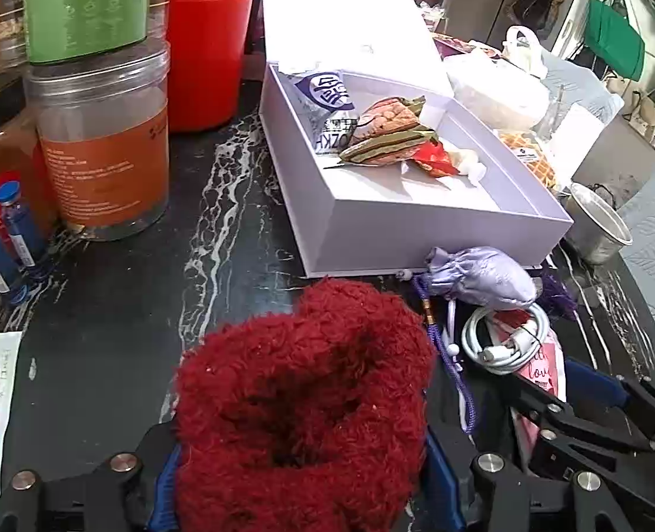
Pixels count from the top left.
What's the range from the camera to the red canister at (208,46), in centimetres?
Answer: about 24.1 cm
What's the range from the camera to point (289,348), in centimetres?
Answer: about 8.0 cm
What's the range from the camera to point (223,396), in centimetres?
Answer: about 7.4 cm
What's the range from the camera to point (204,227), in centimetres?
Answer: about 22.1 cm
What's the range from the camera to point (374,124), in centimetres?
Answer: about 28.2 cm
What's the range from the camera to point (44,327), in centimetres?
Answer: about 14.6 cm
